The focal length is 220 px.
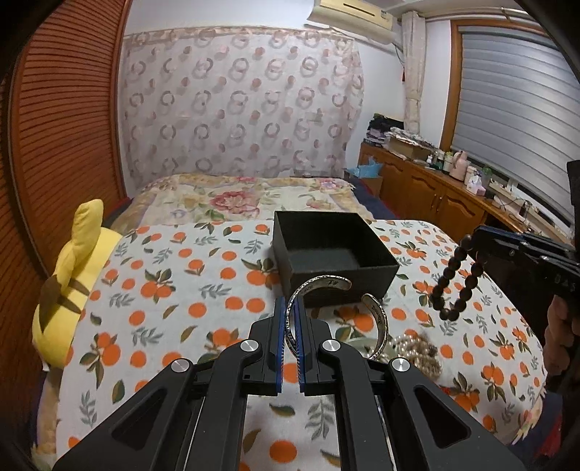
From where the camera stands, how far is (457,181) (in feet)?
4.290

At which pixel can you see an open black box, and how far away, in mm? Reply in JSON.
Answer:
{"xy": [334, 250], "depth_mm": 342}

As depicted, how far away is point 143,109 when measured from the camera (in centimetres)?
139.7

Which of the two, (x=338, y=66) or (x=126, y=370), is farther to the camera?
(x=338, y=66)

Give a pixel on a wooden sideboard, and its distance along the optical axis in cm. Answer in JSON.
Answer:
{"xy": [435, 196], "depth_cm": 134.3}

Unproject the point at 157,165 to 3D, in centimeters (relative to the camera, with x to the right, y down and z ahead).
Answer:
(-125.2, -77.3, 174.7)

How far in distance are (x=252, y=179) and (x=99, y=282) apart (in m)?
1.245

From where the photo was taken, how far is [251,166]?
80.12 inches

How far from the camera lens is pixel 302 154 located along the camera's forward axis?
81.81 inches

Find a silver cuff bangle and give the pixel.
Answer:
[377, 319]

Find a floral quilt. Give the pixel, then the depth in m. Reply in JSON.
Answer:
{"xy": [236, 199], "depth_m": 1.145}

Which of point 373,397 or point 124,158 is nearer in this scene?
point 373,397

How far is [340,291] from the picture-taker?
238mm

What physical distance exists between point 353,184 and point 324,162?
2.620 feet

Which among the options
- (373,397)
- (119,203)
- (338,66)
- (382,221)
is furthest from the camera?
(338,66)

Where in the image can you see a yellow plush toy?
(69,275)

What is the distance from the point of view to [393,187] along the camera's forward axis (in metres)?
1.772

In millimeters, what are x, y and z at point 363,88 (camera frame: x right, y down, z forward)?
(757, -1611, 1765)

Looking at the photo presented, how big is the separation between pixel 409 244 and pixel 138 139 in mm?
2226

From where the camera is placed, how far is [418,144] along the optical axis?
1.456 metres

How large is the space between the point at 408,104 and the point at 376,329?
2.345 meters

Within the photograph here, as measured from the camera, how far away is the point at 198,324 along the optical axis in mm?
209
